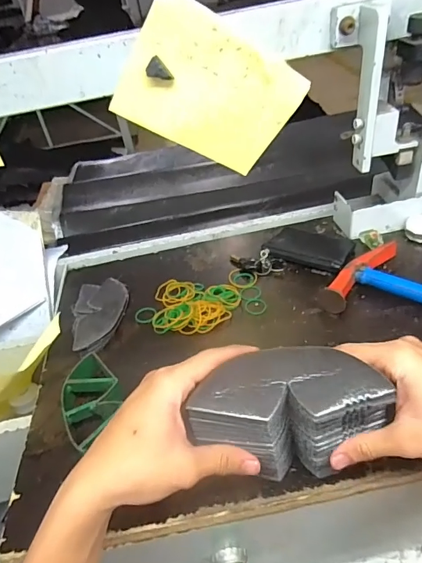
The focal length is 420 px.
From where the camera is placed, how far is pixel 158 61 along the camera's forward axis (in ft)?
1.608

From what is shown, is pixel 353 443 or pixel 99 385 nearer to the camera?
pixel 353 443

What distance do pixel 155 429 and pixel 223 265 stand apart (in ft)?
1.164

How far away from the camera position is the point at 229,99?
1.751 ft

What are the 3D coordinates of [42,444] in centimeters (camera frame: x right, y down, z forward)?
(-16.8, 16.1, 41.5)

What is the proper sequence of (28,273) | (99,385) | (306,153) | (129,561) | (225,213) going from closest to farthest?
1. (99,385)
2. (129,561)
3. (28,273)
4. (225,213)
5. (306,153)

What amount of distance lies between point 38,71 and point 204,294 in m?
0.330

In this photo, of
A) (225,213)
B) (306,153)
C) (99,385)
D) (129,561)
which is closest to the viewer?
(99,385)

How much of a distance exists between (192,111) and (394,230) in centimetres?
33.5

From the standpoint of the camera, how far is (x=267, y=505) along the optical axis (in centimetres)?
34.3

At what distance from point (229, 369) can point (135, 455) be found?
89mm

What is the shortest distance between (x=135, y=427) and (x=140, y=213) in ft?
3.982

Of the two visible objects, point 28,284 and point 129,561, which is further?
point 28,284

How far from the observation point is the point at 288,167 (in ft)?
5.226

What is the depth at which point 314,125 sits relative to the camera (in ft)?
5.010

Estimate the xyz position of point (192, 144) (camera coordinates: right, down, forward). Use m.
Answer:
(-0.025, -0.185, 0.563)

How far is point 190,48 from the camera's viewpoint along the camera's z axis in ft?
1.602

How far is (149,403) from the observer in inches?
11.51

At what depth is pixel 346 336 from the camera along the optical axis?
1.543ft

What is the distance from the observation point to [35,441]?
16.57 inches

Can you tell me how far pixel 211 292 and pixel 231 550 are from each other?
0.291 m

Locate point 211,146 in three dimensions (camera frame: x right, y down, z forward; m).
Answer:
(0.001, -0.183, 0.569)

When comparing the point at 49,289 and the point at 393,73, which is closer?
the point at 393,73
